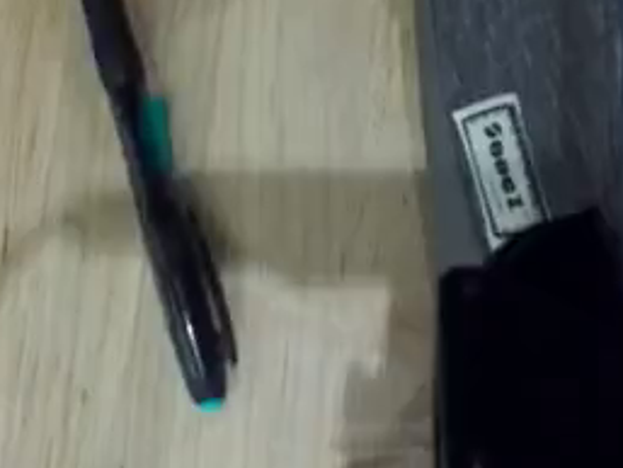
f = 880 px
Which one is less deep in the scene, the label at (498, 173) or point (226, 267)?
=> The closer one is the label at (498, 173).
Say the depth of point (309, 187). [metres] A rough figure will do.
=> 0.26 metres.
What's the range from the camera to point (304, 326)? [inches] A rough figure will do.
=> 10 inches.
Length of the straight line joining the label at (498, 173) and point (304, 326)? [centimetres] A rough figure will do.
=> 8 centimetres
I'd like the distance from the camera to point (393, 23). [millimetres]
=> Maybe 263 millimetres.
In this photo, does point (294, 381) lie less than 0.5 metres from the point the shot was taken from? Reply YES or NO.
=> YES
